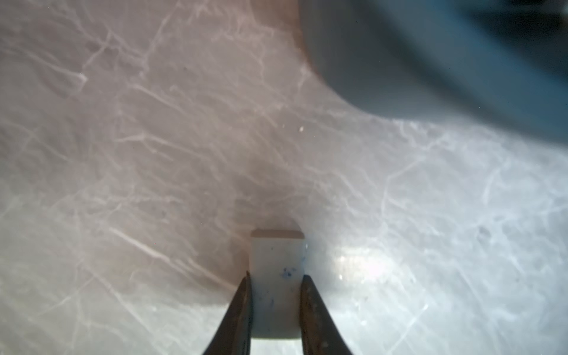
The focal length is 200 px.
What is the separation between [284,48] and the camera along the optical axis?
8.5 centimetres

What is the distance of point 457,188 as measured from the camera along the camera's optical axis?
9.0 centimetres

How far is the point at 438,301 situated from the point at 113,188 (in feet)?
0.547

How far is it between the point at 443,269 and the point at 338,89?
0.309 feet

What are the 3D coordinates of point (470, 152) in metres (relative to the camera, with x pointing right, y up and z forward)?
(0.086, 0.009, 0.088)

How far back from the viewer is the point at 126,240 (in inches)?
3.89

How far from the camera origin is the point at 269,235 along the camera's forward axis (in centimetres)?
8.9

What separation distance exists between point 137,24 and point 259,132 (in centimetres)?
6.7

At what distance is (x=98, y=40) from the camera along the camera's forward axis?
0.283 ft

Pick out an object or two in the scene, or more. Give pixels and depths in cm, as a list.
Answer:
- white eraser [276,254]: 8.6 cm

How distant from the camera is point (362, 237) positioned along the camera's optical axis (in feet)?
0.308

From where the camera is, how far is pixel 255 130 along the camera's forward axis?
0.090 m

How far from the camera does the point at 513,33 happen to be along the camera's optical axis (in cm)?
7.8

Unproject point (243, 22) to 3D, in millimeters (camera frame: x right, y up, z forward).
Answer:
(-14, 60, 84)

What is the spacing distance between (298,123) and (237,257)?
0.067 metres
